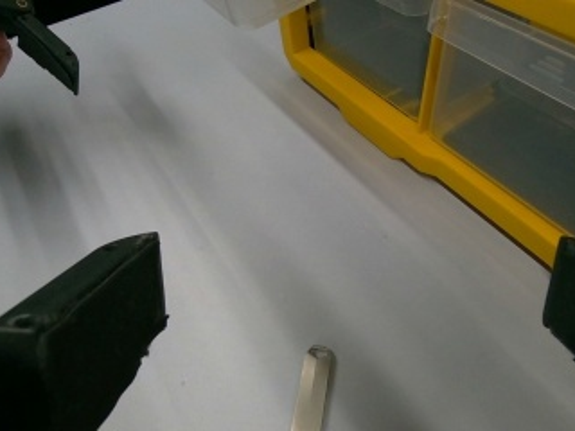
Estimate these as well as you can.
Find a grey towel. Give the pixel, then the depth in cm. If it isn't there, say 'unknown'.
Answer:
unknown
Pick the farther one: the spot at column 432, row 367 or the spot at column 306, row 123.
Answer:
The spot at column 306, row 123.
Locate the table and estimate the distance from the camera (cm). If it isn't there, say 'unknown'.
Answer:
column 157, row 180, 27 cm
